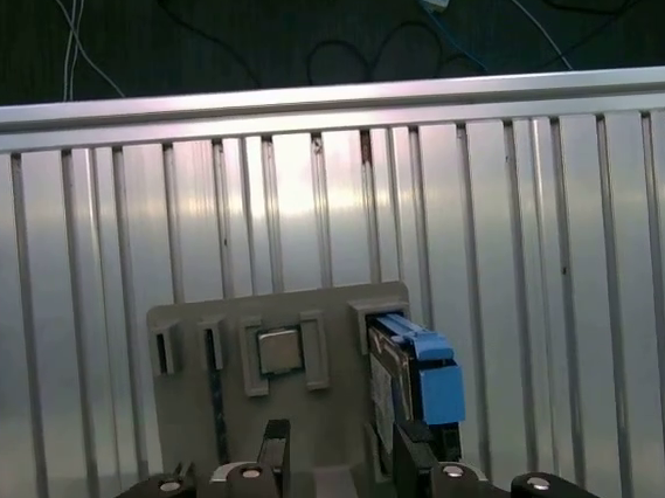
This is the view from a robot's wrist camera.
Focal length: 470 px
[request] Give me the depth of the grey holder at [340, 308].
[reply] 0.37 m.
[request] Less than 0.18 m from the camera: is that where the processor chip at [279, 352] is?
[reply] No.
[request] What's the 3D distance the point at [226, 200] to the processor chip at [279, 352]?
[reply] 0.13 m.
[request] distance camera the point at [354, 75]
[reply] 1.22 m.
[request] Depth to the disk at [392, 384], please.
[reply] 0.26 m.
